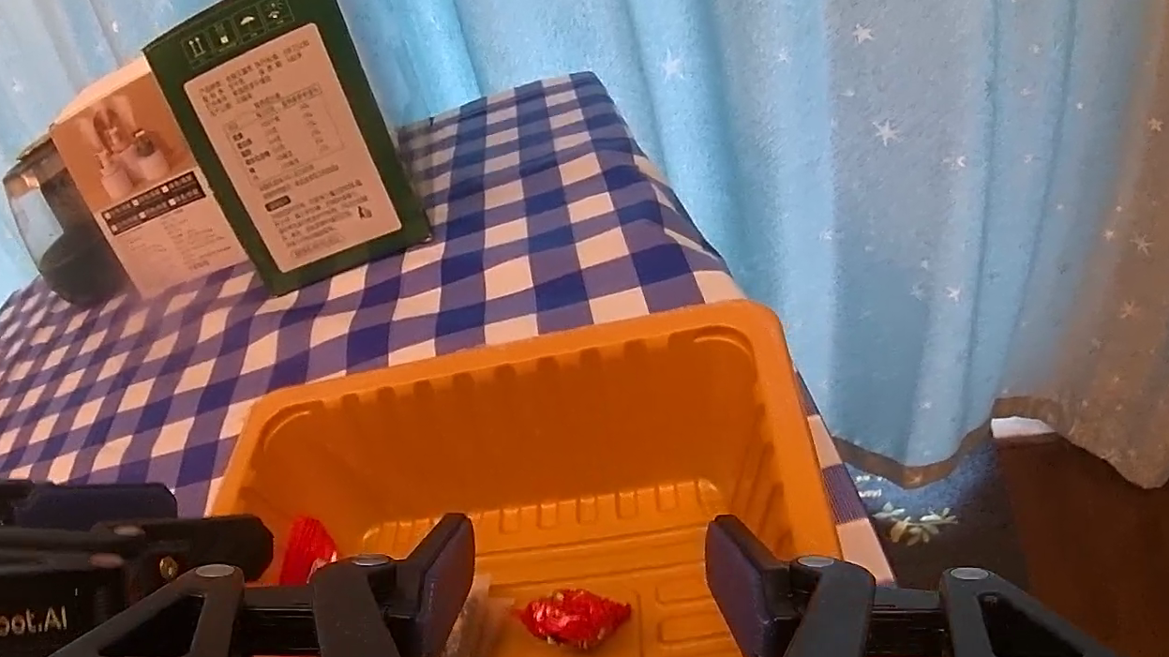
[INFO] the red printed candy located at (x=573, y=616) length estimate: 3 centimeters
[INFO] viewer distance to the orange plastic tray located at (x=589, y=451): 27 centimeters
